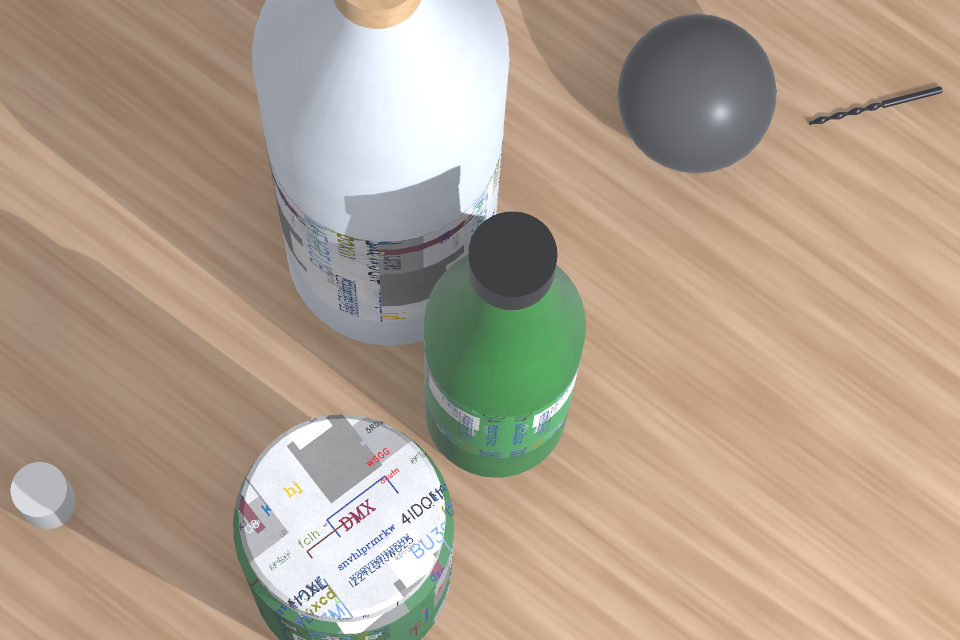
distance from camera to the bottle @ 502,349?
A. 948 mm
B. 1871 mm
A. 948 mm

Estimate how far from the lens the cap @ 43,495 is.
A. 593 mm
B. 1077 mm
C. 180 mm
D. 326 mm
B. 1077 mm

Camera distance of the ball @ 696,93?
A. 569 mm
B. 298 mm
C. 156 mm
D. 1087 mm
D. 1087 mm

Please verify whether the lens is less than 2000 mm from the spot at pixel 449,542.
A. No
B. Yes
B. Yes

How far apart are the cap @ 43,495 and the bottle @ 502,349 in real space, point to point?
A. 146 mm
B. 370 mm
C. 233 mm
C. 233 mm

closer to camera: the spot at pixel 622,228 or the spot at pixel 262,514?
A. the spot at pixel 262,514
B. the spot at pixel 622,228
A. the spot at pixel 262,514

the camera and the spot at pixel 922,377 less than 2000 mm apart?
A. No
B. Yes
B. Yes

